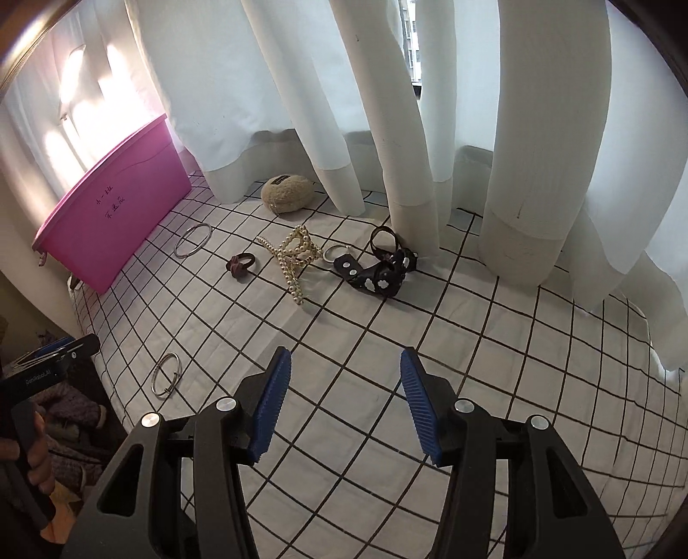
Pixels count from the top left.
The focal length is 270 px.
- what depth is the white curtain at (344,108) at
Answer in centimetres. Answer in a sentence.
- In this image, the depth of the white curtain at (344,108) is roughly 26.2 cm.
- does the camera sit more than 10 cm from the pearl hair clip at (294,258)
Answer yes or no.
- yes
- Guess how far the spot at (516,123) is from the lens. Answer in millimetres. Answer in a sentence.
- Seen from the camera, the spot at (516,123) lies at a depth of 123 mm.
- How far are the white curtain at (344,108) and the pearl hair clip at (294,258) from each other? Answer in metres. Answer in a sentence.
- As the crow flies, the white curtain at (344,108) to the pearl hair clip at (294,258) is 0.192 m.
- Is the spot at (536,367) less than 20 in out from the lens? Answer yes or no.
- yes
